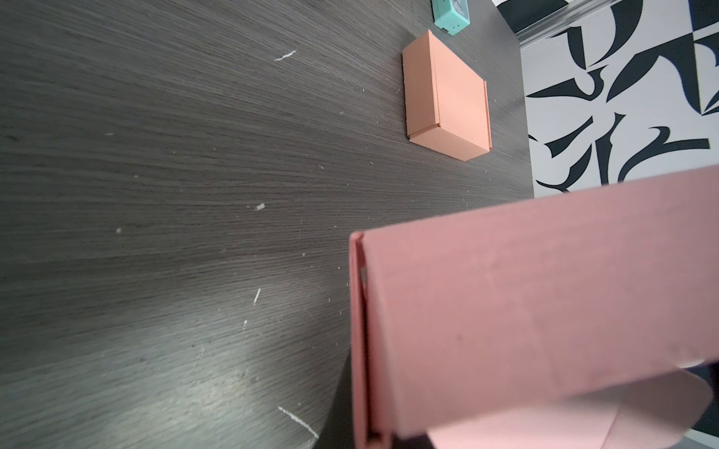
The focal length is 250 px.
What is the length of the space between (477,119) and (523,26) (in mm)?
567

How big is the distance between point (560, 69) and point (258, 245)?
0.854m

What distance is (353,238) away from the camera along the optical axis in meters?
0.067

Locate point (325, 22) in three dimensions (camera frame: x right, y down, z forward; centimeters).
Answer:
(-3.1, -17.5, 23.0)

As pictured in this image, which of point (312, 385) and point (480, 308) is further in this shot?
point (312, 385)

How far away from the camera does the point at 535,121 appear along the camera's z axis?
68.2cm

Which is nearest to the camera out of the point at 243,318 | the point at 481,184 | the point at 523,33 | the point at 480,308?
the point at 480,308

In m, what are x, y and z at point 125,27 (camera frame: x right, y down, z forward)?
(-0.128, -0.101, 0.141)

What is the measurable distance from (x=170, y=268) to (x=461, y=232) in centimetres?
15.9

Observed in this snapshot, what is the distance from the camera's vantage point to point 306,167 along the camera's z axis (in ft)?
0.689

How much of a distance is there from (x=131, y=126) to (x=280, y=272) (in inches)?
4.59

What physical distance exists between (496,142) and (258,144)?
18.38 inches

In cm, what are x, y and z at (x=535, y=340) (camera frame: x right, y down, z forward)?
(3.7, 2.3, 5.2)

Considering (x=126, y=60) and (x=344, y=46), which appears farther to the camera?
(x=344, y=46)

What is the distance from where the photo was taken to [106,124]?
0.136m

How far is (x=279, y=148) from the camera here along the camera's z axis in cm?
19.5

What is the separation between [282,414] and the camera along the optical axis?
0.612 feet

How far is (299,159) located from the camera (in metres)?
0.206

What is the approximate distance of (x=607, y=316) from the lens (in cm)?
5.3

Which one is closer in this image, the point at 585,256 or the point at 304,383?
the point at 585,256

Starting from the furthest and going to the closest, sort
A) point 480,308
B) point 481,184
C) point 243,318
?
point 481,184
point 243,318
point 480,308

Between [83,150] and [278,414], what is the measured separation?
0.607 feet

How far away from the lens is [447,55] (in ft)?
0.957
